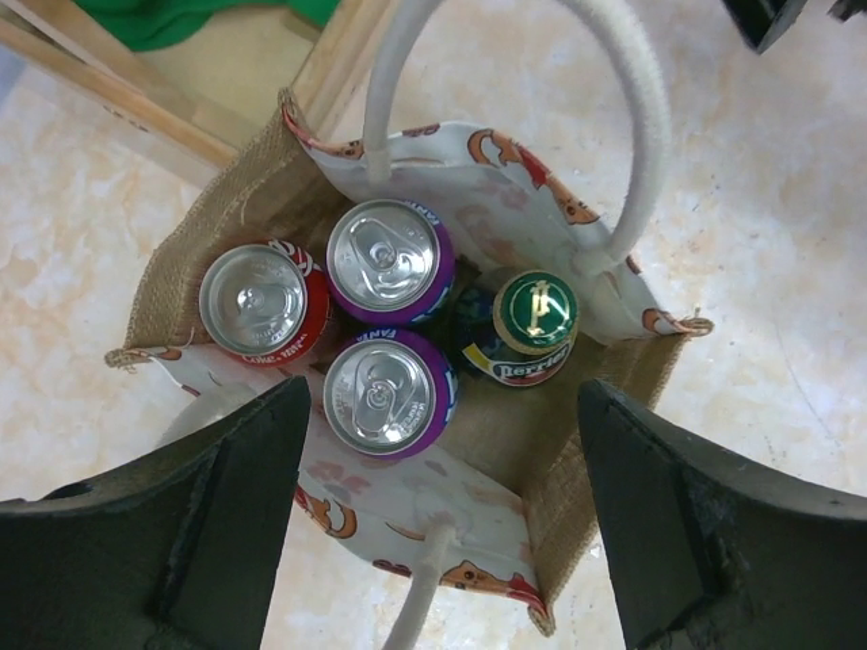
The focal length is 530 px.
1. What's the depth to the green-capped bottle @ (516, 317) in m? Round it. Format: JSON
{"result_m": 0.17}
2. Can the hand, opened 0.05 metres, get around the purple Fanta can @ (389, 247)? Format: JSON
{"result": false}
3. is the red Coke can @ (263, 294) thinner than 0.2 metres across
Format: JSON
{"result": true}
4. Say how far the bag @ (489, 513) is from the green-capped bottle @ (516, 317). Answer in m. Round it. Format: JSON
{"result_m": 0.15}
5. Work out how far the red Coke can @ (263, 294) is from the camera's viewpoint. Answer in m. Round it. Format: JSON
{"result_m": 0.25}
